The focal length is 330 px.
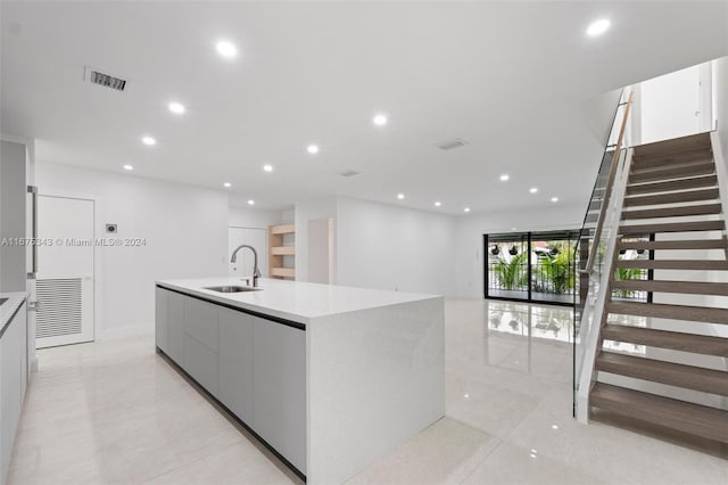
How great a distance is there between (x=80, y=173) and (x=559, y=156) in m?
6.80

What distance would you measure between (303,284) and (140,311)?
347cm

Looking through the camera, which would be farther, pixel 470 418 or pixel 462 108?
pixel 462 108

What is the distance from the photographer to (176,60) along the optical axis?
2.24 metres

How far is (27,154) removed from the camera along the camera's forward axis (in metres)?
3.51

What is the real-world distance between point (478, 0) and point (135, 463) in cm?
319

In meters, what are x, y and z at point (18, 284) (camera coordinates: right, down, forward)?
(-3.44, 0.41, 3.29)

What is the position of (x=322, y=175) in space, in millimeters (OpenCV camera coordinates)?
(-686, -1100, 5461)

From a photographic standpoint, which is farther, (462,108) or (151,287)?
(151,287)

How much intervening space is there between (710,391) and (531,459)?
1.40 m

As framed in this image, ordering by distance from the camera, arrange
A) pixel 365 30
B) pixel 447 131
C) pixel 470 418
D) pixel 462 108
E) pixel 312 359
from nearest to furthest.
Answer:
1. pixel 312 359
2. pixel 365 30
3. pixel 470 418
4. pixel 462 108
5. pixel 447 131

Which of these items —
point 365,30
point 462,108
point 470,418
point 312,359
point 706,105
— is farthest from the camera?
point 706,105

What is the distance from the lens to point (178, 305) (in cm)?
326

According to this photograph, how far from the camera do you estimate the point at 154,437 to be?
2.19 metres

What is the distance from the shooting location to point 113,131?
3.49 metres

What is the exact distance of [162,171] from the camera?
5.02 metres

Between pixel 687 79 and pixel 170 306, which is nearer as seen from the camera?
pixel 170 306

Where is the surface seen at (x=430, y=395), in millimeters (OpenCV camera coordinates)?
(467, 1073, 2316)

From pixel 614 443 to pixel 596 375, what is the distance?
730mm

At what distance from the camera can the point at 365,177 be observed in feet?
18.1

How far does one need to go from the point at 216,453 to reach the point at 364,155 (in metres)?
3.52

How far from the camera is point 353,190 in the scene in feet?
21.7

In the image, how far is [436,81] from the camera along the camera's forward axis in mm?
2523
